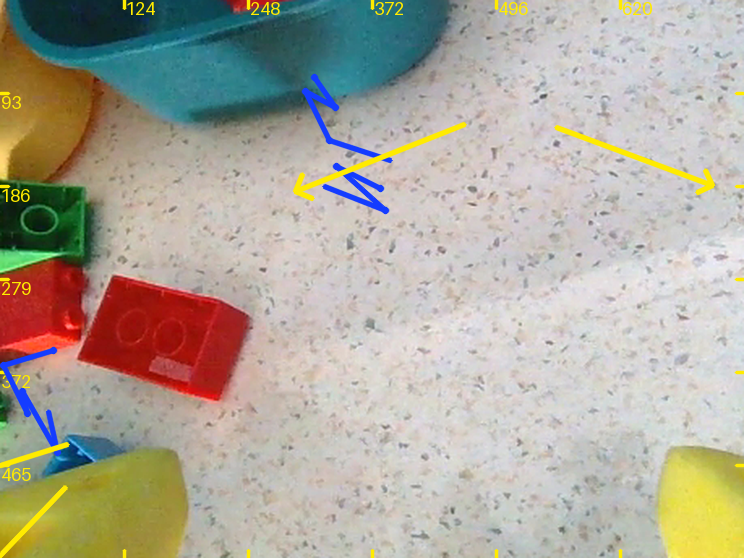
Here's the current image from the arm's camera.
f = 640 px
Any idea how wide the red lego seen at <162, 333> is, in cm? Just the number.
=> 3.1
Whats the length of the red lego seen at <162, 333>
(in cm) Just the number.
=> 5.2
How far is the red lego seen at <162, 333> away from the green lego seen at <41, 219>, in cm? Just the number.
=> 8.7
